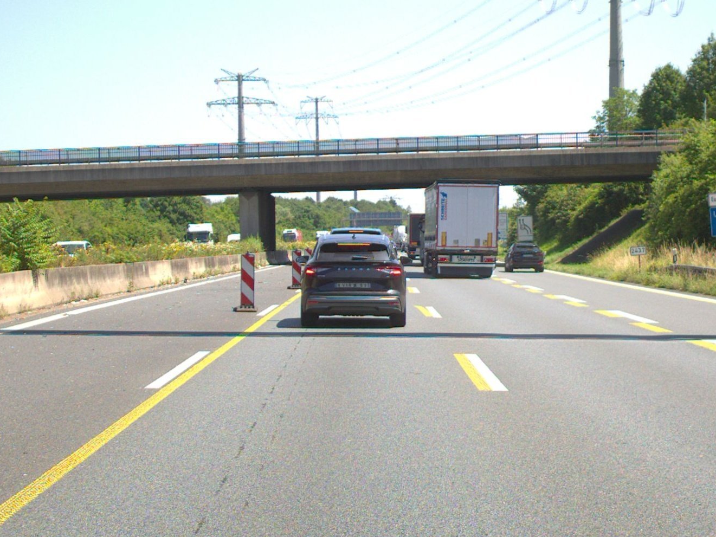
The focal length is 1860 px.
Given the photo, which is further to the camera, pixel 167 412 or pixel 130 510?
pixel 167 412

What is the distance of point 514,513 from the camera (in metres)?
10.3

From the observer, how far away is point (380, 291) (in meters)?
30.9

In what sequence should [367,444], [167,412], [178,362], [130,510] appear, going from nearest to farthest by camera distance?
[130,510] → [367,444] → [167,412] → [178,362]

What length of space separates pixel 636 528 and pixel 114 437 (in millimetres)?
5526

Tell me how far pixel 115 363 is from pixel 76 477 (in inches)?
407

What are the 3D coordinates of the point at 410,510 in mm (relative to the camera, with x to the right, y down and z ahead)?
(296, 1367, 10547)

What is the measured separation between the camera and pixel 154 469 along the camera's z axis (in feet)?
40.4

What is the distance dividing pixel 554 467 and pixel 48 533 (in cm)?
392

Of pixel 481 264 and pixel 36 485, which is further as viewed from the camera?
pixel 481 264

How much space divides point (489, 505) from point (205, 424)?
4984 millimetres

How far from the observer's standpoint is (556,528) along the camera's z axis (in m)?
9.74

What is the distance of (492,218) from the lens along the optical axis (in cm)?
7522

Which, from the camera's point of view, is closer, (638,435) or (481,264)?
(638,435)

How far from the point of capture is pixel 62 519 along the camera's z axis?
10.1 meters

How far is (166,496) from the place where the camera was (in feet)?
36.0

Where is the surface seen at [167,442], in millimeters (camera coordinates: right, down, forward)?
(-1424, 1293, 13898)

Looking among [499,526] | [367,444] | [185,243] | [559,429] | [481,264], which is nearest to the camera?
[499,526]

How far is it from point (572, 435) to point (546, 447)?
2.99 feet

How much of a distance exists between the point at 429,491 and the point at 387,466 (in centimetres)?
124

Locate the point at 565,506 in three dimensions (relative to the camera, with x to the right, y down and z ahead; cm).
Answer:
(118, 135, 1055)

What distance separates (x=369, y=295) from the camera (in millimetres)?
30866

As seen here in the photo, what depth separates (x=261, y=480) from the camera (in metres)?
11.6
